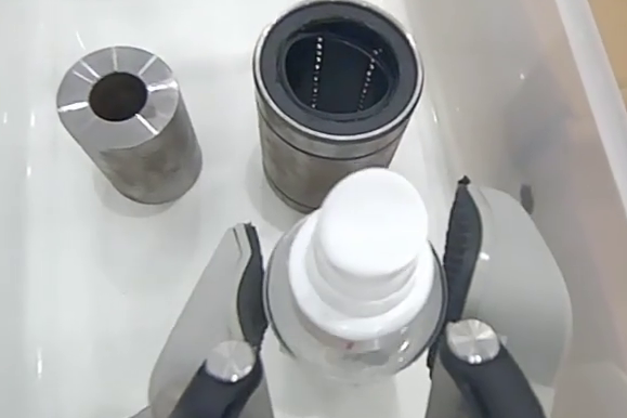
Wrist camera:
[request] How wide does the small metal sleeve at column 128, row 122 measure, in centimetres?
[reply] Close to 3.6 centimetres.
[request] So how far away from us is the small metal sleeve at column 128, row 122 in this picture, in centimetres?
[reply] Maybe 16.2 centimetres.
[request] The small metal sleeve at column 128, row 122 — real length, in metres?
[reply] Looks like 0.058 metres.
